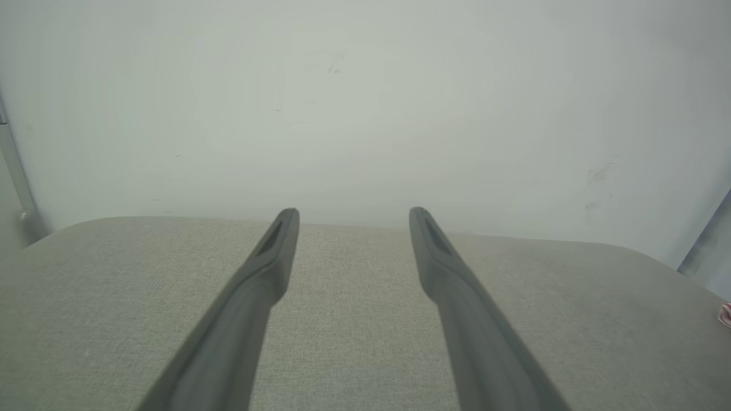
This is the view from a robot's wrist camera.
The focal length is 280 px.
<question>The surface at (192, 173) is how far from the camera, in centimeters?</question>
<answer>About 61.4 centimeters.</answer>
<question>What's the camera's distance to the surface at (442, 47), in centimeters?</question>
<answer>About 56.9 centimeters.</answer>
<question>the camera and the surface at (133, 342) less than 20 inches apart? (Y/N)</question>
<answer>Y.</answer>
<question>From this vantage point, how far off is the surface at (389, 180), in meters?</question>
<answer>About 0.667 meters.</answer>
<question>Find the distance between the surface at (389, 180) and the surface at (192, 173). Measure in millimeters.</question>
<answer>About 444 millimeters.</answer>
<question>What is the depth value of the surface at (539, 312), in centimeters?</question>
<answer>About 32.9 centimeters.</answer>
